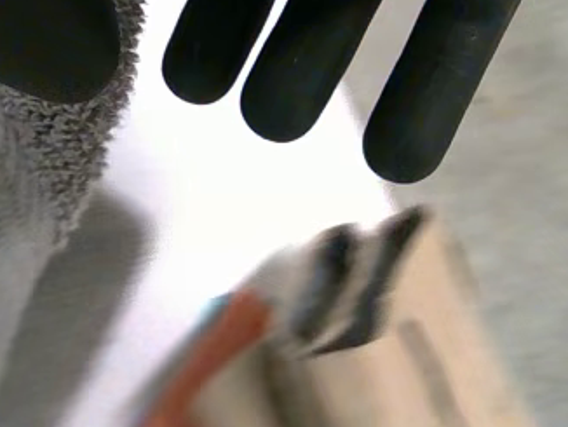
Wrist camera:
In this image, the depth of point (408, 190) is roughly 26 in.
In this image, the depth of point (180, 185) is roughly 15 in.
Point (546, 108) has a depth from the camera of 23 in.
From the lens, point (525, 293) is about 25 in away.
